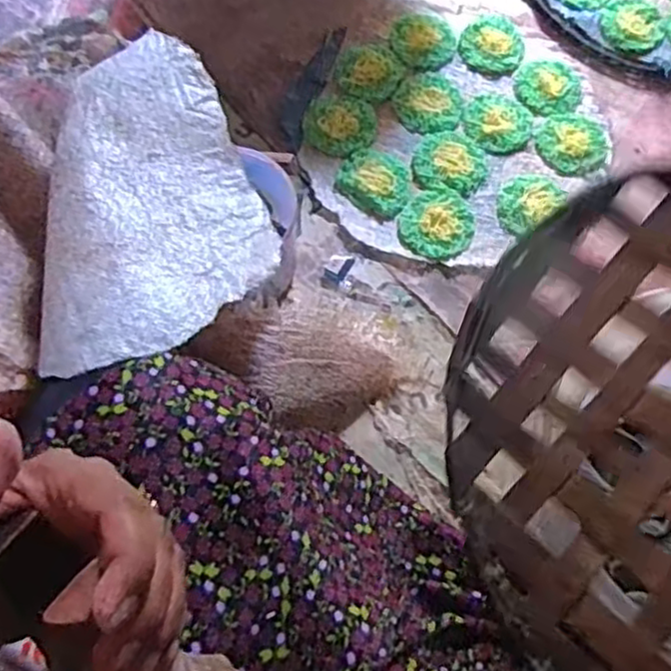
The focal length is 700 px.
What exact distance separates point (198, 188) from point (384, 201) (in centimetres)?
21.2

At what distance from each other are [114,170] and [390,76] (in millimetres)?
362

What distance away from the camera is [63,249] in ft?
1.857

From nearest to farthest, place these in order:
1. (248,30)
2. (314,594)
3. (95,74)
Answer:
1. (314,594)
2. (95,74)
3. (248,30)

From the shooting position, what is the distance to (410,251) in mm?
730

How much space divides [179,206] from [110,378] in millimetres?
176

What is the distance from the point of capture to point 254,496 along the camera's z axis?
1.671 ft

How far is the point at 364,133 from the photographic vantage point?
0.775 metres

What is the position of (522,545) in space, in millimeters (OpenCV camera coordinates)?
(108, 118, 401)

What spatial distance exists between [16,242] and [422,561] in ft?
1.591

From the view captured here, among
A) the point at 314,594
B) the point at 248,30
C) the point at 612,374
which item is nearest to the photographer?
the point at 612,374

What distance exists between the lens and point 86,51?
28.36 inches

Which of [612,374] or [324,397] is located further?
[324,397]

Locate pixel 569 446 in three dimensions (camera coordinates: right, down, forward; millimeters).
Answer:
(141, 65, 414)

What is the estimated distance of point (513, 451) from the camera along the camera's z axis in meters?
0.416

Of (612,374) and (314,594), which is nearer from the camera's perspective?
(612,374)

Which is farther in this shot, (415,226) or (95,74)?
(415,226)

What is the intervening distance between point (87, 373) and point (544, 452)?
327mm

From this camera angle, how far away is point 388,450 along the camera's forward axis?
2.187 ft

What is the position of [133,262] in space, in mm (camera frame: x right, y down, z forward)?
(-159, -61, 570)

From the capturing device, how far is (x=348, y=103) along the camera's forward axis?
789mm

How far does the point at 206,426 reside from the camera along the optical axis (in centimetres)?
51.5

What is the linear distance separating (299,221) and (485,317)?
0.353 m
